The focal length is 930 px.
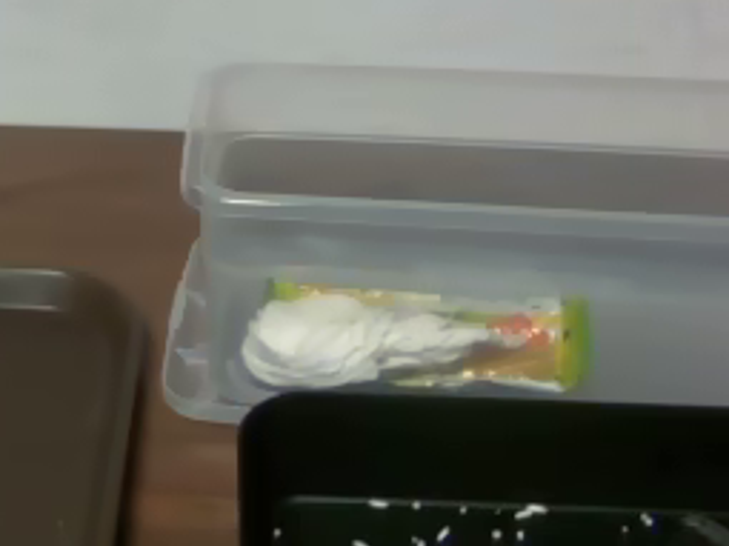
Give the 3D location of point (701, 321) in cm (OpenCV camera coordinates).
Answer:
(13.7, 2.0, 42.0)

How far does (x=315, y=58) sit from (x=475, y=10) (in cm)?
10.1

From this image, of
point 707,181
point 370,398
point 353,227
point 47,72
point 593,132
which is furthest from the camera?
point 593,132

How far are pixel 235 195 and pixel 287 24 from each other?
0.264 meters

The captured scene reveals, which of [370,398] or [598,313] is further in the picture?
[598,313]

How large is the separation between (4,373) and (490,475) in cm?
19.8

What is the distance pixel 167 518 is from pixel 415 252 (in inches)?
5.50

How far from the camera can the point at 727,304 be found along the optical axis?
16.53 inches

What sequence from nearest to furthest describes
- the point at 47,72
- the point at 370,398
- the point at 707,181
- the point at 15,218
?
the point at 370,398 < the point at 15,218 < the point at 707,181 < the point at 47,72

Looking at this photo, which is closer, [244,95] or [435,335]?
[435,335]

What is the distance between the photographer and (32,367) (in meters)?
0.375

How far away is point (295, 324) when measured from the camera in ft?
1.209

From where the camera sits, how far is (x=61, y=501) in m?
0.316

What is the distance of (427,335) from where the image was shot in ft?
1.219

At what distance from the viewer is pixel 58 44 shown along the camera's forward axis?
56.4cm

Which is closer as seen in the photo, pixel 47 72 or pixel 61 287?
pixel 61 287

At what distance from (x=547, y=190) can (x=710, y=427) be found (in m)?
0.228

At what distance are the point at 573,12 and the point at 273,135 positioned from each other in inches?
8.71

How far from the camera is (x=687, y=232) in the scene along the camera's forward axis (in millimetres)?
380

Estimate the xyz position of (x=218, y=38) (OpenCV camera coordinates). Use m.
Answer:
(-0.093, -0.148, 0.577)

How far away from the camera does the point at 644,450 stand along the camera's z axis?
0.344m

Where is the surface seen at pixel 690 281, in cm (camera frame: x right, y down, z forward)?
(12.8, 0.3, 40.6)

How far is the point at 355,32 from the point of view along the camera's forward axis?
58.7cm
